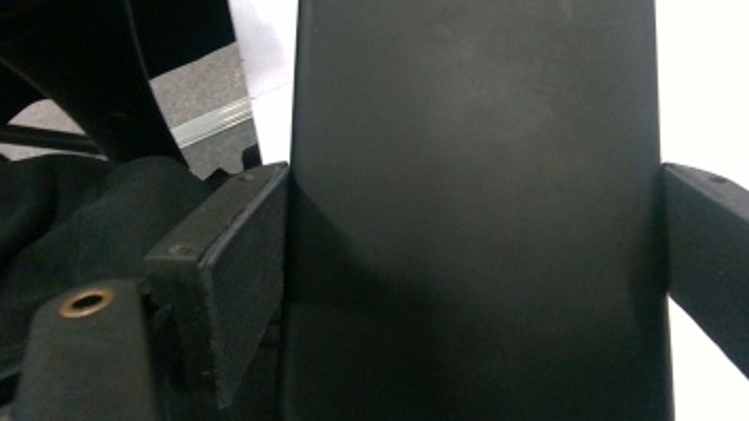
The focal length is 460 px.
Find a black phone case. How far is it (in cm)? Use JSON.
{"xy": [475, 309], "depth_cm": 7.9}
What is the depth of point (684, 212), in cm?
7.9
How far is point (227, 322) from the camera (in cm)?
6.1
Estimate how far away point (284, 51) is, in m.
0.359
